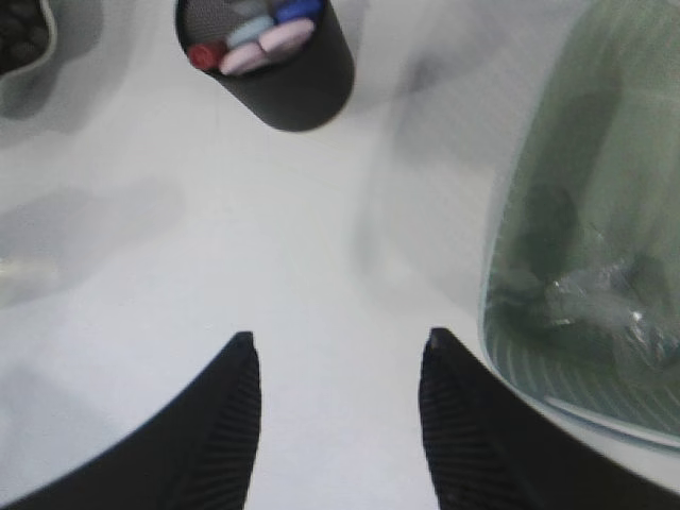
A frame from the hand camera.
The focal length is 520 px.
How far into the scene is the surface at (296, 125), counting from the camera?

That's 0.334 meters.

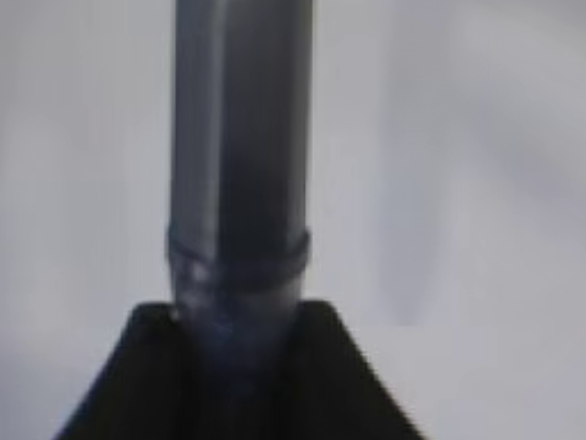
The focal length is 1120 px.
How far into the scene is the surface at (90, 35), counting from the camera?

That's 0.290 meters.

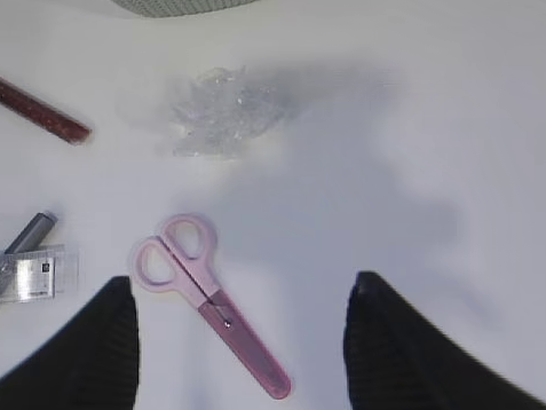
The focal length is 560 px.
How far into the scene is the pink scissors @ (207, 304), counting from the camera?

That's 0.337 meters.

